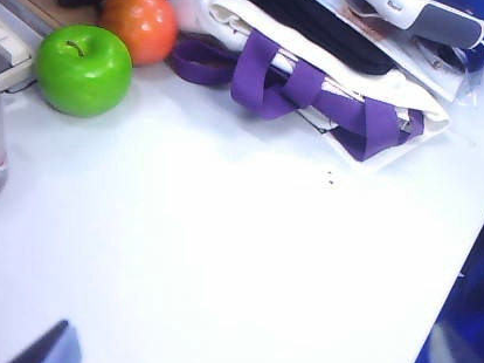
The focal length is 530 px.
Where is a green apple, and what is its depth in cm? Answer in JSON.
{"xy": [84, 64], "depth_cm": 45.3}
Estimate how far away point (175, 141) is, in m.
0.51
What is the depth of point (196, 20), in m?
0.54
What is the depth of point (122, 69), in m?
0.48
